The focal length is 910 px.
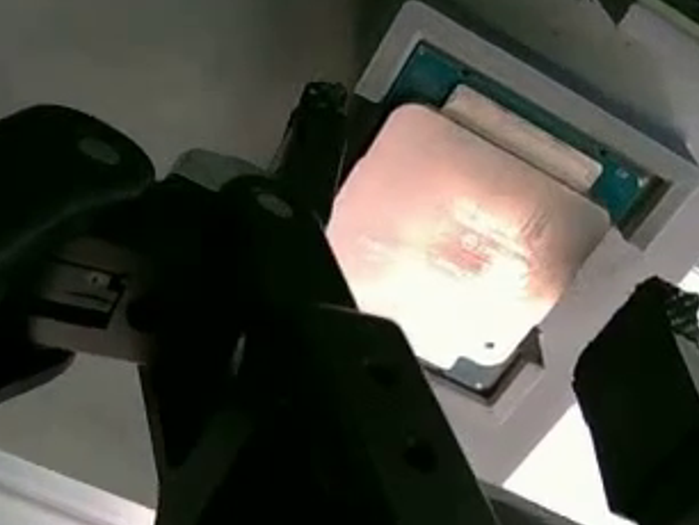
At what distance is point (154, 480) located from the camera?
8.23 inches

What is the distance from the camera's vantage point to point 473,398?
0.17m

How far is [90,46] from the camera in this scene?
0.515 ft

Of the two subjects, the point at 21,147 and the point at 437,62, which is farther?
the point at 437,62

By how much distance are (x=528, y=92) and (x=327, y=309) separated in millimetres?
67

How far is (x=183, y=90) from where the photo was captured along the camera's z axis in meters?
0.16

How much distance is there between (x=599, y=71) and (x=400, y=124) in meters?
0.04

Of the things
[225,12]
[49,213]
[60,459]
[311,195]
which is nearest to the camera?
[49,213]

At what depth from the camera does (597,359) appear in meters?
0.14

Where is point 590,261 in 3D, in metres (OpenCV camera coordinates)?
(0.046, 0.000, 0.170)

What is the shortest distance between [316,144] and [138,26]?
0.144 ft

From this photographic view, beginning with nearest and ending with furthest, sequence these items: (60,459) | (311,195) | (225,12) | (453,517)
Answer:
(453,517)
(311,195)
(225,12)
(60,459)

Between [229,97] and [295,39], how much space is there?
16 millimetres

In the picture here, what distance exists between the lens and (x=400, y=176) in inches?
5.86

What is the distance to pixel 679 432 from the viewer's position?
11.6 centimetres

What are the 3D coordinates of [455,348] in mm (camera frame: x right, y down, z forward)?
(20, 16, 166)

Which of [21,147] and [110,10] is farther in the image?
[110,10]

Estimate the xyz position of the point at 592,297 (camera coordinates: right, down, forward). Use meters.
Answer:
(0.048, 0.007, 0.174)

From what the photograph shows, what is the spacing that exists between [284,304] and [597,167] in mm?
76

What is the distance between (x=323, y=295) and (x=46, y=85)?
87 millimetres

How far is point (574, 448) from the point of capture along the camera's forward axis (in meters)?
0.20

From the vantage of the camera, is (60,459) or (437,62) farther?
(60,459)

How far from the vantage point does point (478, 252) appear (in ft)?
0.51
